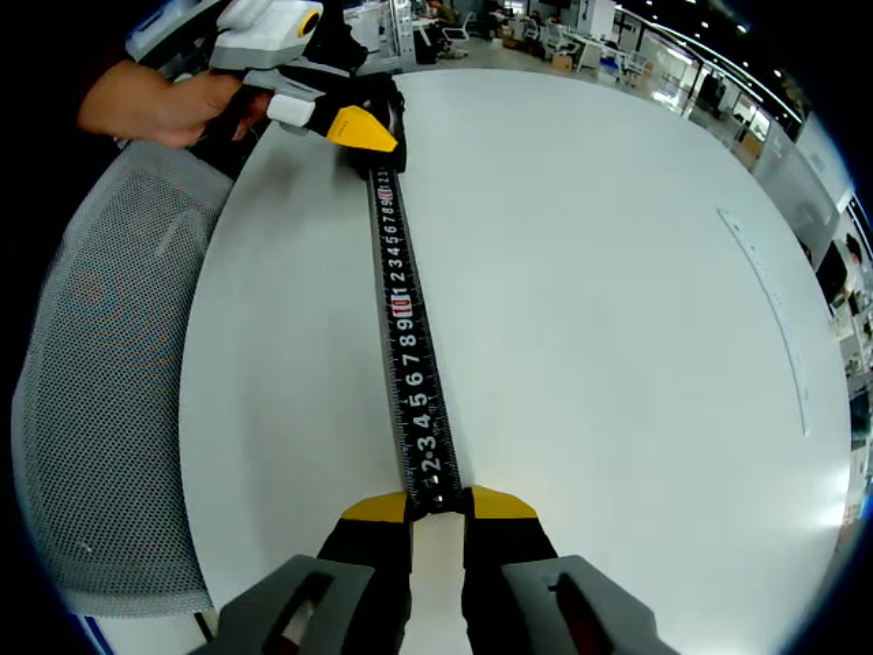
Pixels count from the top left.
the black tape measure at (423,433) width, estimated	2.2 cm.
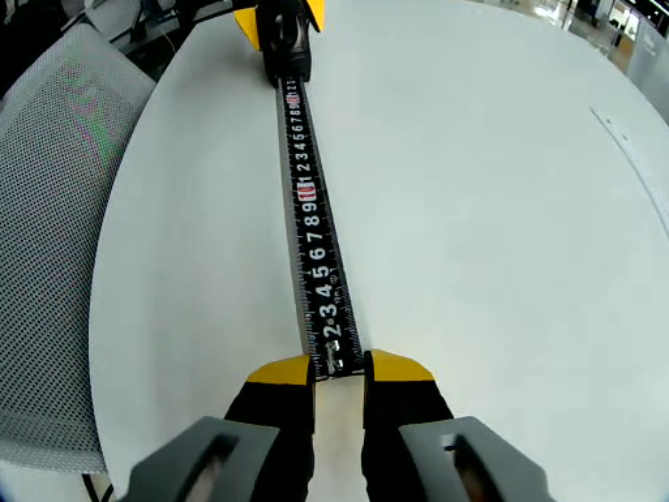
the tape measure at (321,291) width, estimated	2.4 cm.
